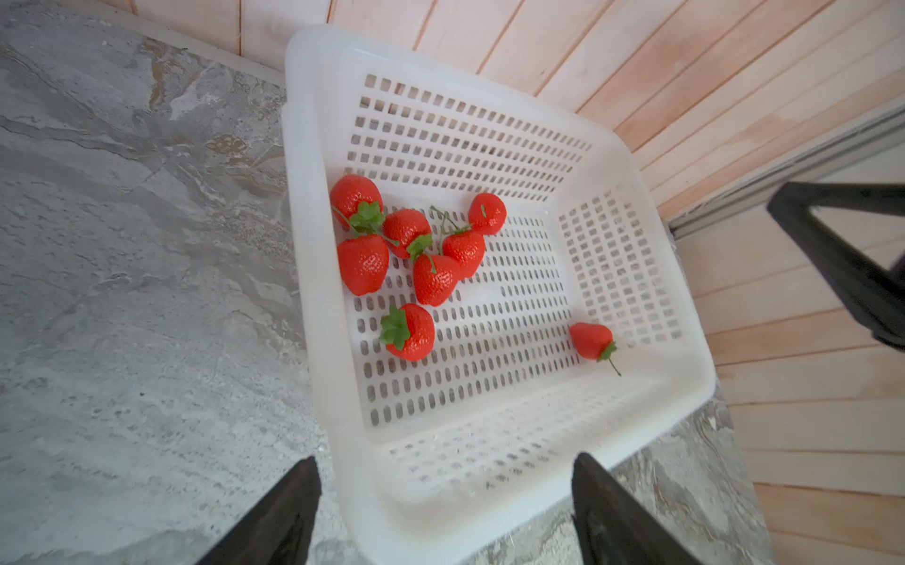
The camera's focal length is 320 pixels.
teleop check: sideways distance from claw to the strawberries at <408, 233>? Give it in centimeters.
left 2.8 centimeters
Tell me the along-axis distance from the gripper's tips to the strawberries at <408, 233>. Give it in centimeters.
17.5 centimeters
